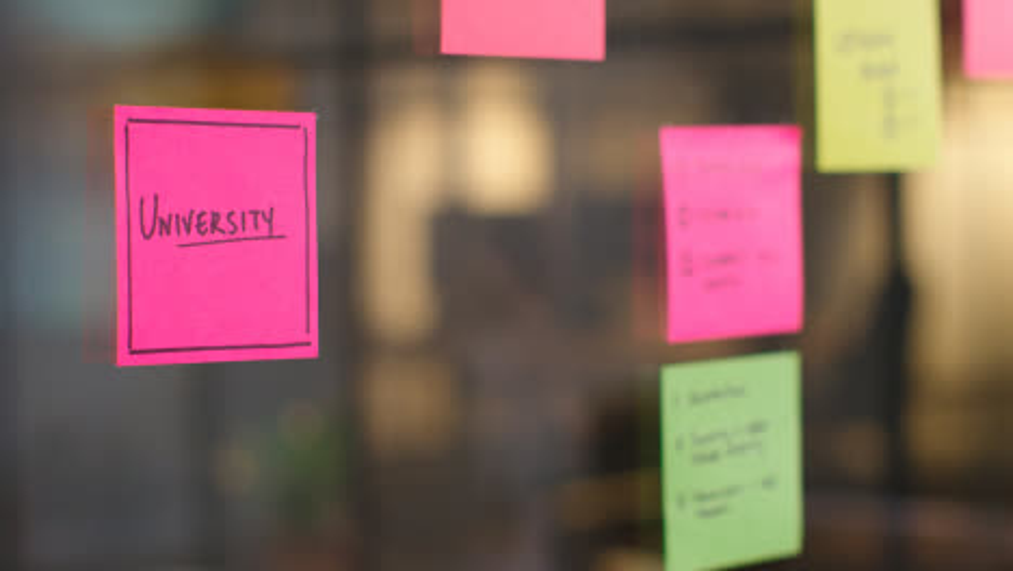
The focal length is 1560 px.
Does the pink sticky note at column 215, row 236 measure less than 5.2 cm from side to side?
Nope
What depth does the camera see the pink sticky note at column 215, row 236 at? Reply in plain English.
It's about 47.1 cm away.
